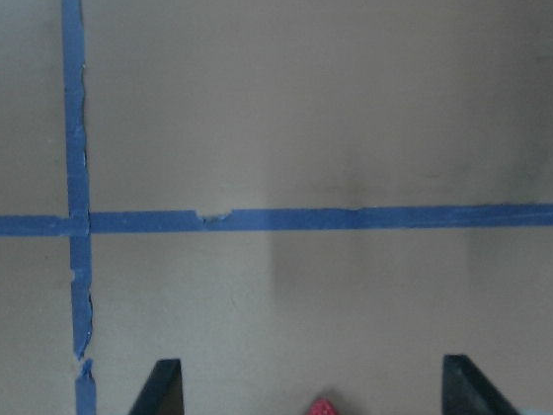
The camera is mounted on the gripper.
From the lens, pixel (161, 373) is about 136 mm away.
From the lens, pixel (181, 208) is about 208 mm away.
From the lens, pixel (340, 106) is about 203 mm away.
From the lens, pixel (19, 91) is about 207 mm away.
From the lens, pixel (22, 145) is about 209 mm away.
